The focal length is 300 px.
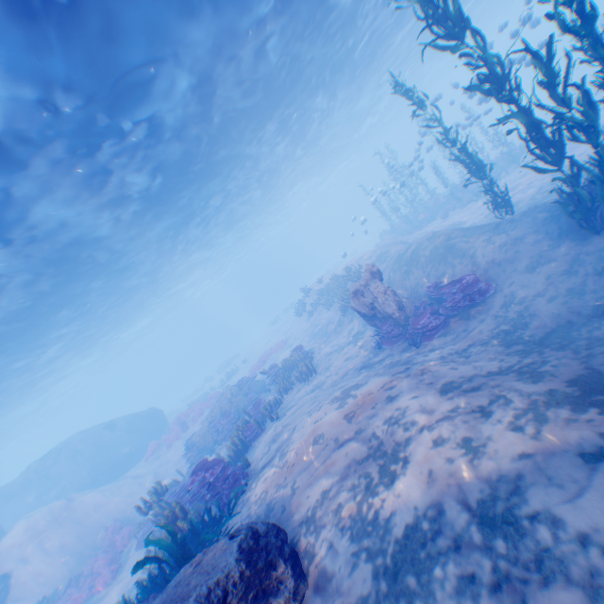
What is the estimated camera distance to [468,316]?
9.46 m

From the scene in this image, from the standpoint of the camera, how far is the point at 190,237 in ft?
88.1

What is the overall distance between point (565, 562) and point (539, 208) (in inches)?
404

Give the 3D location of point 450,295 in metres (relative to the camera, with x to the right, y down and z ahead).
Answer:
(4.84, -0.20, 9.84)

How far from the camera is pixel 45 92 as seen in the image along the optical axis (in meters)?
8.15

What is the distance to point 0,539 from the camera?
1908 cm

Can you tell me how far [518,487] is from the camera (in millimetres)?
3195

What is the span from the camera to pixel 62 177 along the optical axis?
10984 mm

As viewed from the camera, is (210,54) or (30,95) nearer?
(30,95)

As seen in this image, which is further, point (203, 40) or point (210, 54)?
point (210, 54)

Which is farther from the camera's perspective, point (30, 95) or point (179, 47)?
point (179, 47)

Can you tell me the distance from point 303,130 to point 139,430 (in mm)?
30249

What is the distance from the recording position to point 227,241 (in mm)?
38906

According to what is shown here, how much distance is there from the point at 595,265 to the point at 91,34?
13.6 meters

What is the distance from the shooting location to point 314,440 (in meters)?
6.72

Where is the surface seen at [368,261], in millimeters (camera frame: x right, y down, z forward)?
(4210, -2538, 19109)

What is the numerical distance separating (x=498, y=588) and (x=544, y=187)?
1622 cm

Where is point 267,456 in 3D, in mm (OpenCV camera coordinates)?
(-952, 4263, 8344)

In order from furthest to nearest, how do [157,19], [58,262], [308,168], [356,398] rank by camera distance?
1. [308,168]
2. [58,262]
3. [157,19]
4. [356,398]

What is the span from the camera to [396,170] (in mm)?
24031

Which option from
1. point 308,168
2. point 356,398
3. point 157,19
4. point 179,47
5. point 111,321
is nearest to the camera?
point 356,398

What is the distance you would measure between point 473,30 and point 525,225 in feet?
18.4

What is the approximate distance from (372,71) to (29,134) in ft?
83.4
